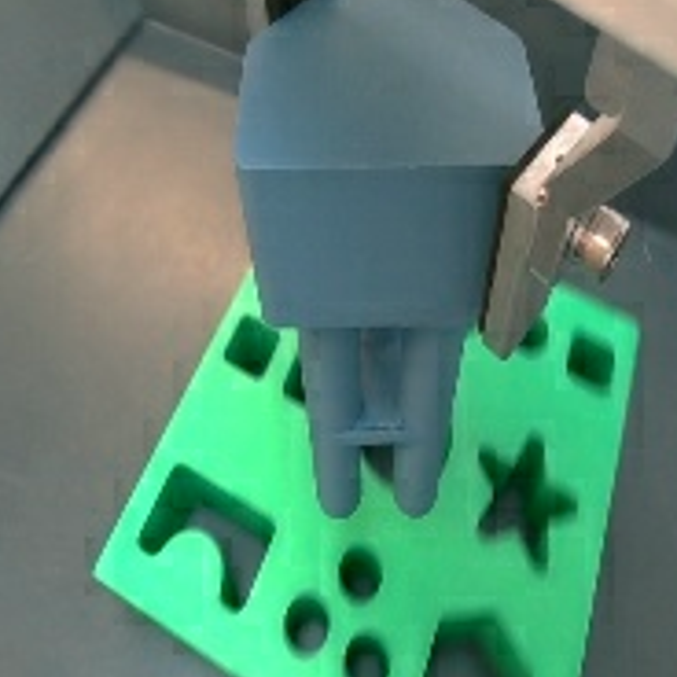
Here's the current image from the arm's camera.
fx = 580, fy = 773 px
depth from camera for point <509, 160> 11.0cm
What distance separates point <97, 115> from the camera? 48.1cm
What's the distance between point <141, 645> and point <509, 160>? 29.4cm
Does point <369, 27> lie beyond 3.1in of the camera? yes
